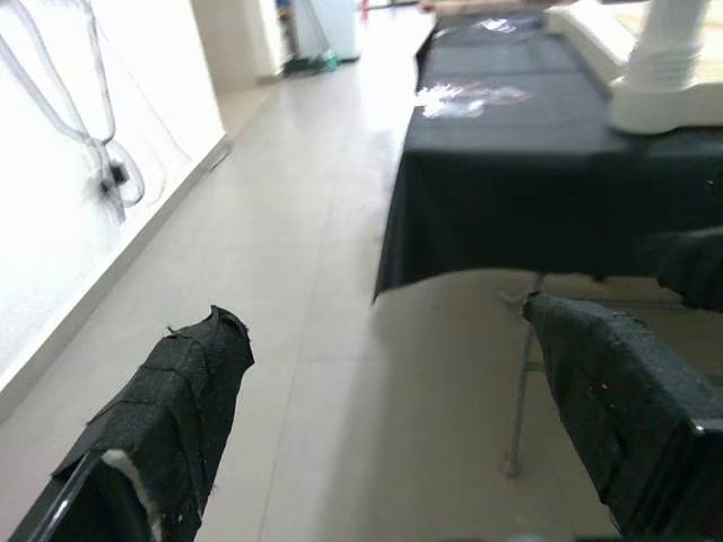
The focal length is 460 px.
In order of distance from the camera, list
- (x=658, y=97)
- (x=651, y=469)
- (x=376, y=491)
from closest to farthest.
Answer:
(x=651, y=469) → (x=658, y=97) → (x=376, y=491)

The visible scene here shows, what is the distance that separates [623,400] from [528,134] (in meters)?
0.406

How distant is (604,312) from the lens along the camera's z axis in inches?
3.32

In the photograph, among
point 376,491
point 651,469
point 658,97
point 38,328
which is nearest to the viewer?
point 651,469

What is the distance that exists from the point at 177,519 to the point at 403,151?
39.1cm

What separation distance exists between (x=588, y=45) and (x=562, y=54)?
0.034 m

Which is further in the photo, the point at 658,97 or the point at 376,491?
the point at 376,491

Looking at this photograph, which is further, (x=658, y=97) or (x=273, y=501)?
(x=273, y=501)

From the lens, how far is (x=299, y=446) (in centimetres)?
95.5

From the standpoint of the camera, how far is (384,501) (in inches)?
33.55

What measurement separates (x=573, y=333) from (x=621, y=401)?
1.7cm

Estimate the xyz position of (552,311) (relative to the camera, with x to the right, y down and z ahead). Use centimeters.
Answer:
(3.9, 0.8, 9.6)

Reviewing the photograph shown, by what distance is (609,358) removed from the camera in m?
0.074

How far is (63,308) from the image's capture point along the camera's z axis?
50.37 inches

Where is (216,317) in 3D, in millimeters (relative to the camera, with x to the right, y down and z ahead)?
(-31, 9, 95)

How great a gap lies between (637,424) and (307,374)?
108.3cm

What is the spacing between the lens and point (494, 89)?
53.2 centimetres

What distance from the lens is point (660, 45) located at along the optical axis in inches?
15.07

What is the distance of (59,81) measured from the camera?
4.136ft

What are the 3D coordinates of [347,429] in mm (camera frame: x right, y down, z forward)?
(-41, 334, 976)

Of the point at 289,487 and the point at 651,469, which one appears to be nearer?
the point at 651,469

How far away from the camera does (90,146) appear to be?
54.53 inches

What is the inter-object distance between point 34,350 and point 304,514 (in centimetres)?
85.0
